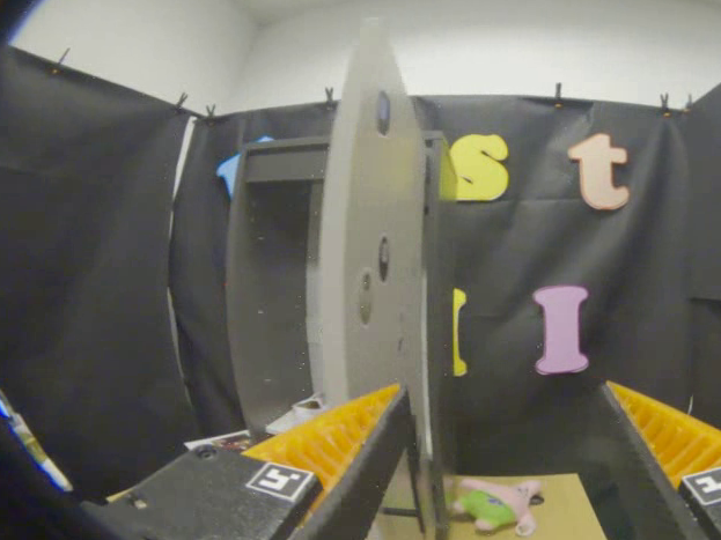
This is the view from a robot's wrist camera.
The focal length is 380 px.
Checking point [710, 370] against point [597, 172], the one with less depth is point [710, 370].
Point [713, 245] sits 68.6 cm from the camera.
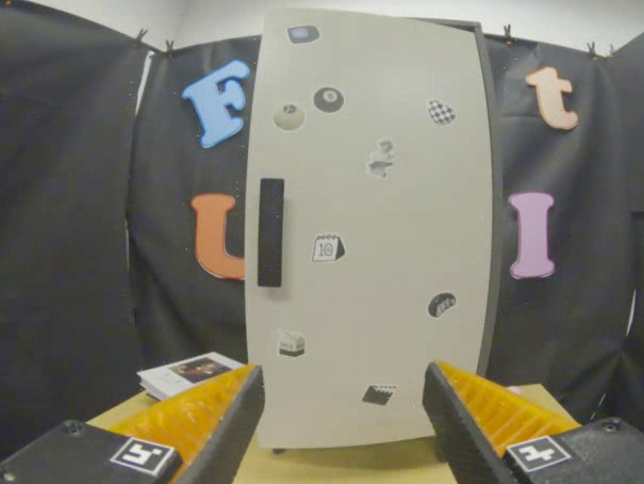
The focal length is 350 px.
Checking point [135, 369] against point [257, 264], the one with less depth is point [257, 264].
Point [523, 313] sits 97.5 cm from the camera.
